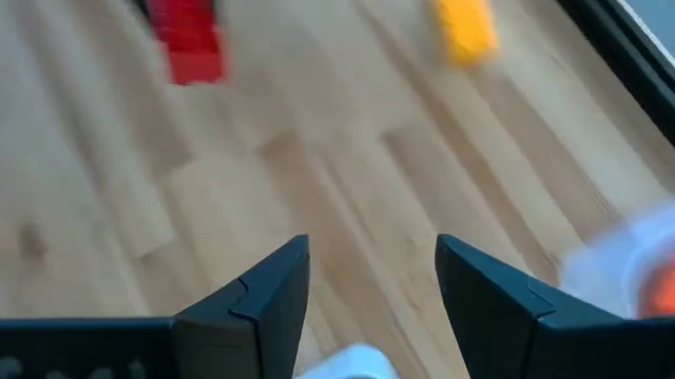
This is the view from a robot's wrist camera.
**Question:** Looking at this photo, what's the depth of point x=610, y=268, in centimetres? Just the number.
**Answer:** 24.8

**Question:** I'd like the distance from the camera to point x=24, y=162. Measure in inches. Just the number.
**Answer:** 11.4

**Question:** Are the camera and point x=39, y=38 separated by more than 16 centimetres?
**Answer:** yes

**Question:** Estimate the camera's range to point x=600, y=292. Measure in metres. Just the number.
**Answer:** 0.246

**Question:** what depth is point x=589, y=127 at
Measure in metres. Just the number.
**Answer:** 0.263

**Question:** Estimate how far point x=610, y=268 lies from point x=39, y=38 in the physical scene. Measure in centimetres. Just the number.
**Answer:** 51.2

